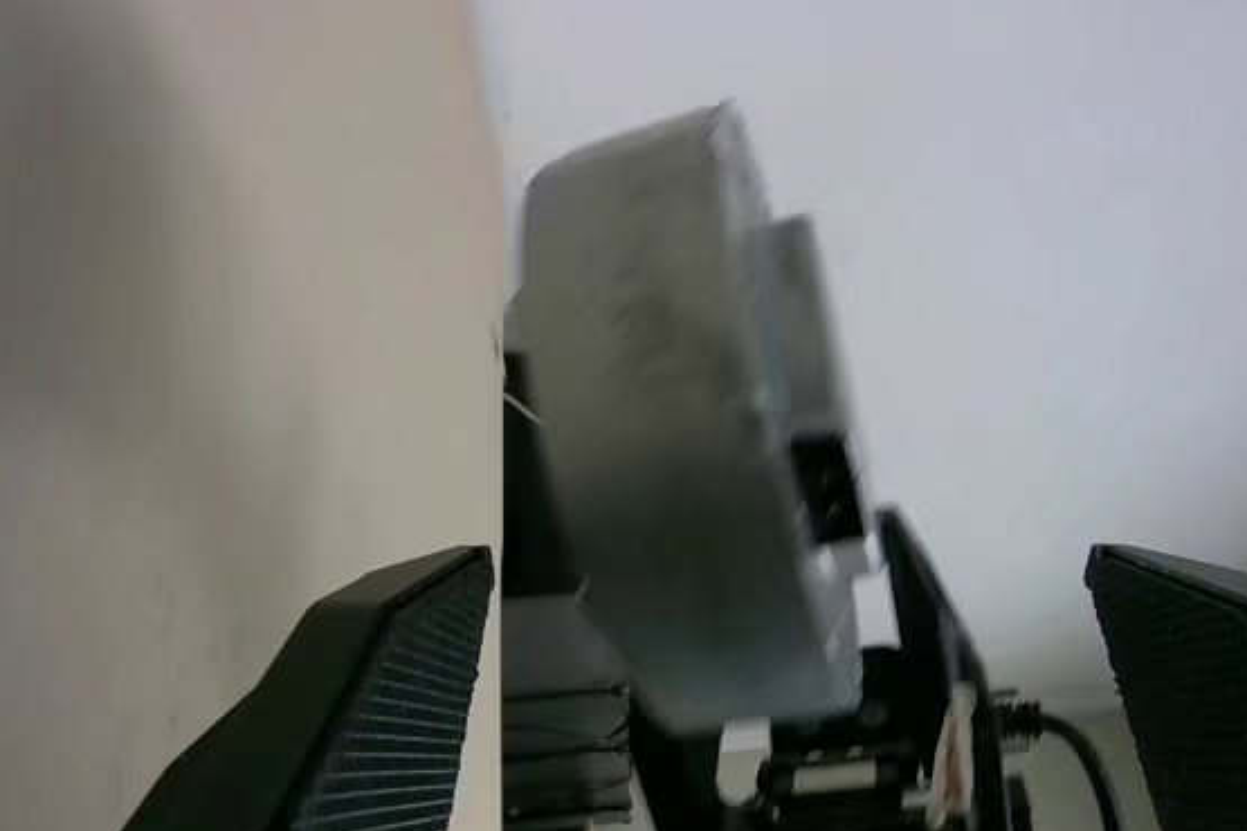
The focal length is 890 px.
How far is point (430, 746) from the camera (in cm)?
8.1
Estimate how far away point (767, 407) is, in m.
0.090
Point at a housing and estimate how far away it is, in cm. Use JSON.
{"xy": [675, 445], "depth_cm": 9.1}
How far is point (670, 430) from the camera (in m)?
0.090
